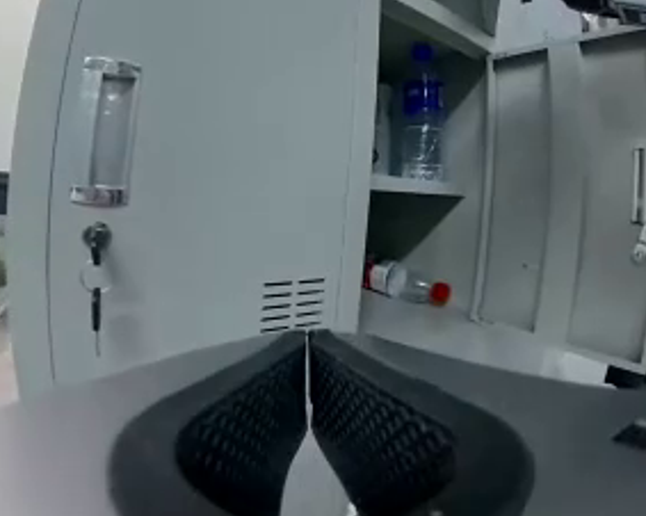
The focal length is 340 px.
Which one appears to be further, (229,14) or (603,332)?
(603,332)

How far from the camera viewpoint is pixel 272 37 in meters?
0.260

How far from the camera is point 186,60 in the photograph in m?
0.226

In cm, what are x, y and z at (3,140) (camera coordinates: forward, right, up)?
(63.6, -81.0, 24.6)

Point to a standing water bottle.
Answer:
(421,113)

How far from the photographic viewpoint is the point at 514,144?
1.508ft

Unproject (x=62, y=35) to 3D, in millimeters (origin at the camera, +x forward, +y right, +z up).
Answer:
(172, -188, 148)

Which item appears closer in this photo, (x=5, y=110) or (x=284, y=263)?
(x=284, y=263)

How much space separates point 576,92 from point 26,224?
0.603m

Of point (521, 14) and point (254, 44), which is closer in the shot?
point (254, 44)

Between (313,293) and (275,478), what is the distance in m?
0.252

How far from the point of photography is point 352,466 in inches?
3.82

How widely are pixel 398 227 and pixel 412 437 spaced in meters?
0.632

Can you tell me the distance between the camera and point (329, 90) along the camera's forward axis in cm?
30.6

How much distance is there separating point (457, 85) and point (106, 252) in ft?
1.886

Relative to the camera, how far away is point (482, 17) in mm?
447

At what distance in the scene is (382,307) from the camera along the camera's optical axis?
591 millimetres

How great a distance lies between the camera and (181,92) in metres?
0.232
